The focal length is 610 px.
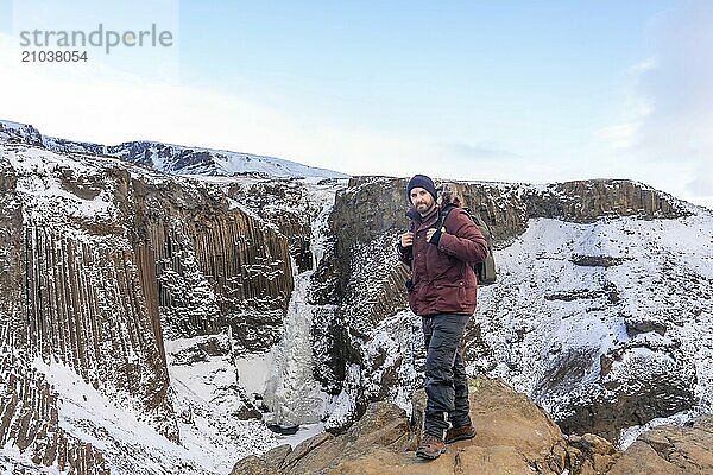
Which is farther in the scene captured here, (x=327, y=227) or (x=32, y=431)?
(x=327, y=227)

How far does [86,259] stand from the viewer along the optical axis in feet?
59.7

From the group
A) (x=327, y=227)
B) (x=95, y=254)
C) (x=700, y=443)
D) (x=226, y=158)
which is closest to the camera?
(x=700, y=443)

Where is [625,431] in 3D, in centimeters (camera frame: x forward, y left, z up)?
(1736, -767, -553)

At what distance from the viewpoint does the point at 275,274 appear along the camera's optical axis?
25.9 m

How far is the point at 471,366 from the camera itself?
21.3 m

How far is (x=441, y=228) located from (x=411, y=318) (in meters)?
17.3

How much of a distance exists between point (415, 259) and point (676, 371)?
14879mm

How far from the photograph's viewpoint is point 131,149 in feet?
212

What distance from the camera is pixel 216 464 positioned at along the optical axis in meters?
17.5

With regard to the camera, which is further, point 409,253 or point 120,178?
point 120,178

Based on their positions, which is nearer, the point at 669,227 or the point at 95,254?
the point at 95,254

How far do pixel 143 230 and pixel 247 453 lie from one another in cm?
851

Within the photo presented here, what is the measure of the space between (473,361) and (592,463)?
49.7ft

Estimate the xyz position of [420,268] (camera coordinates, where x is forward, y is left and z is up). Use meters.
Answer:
(6.34, -0.66, -0.33)

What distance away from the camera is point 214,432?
20.1 meters

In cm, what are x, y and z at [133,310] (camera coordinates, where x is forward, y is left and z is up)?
(1923, 703, -231)

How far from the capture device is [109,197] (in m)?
20.1

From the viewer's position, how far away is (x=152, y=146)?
6325cm

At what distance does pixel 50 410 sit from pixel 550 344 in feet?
50.8

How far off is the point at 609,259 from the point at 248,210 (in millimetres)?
14953

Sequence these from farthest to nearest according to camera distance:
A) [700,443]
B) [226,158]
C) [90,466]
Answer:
[226,158], [90,466], [700,443]

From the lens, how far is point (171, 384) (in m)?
20.7
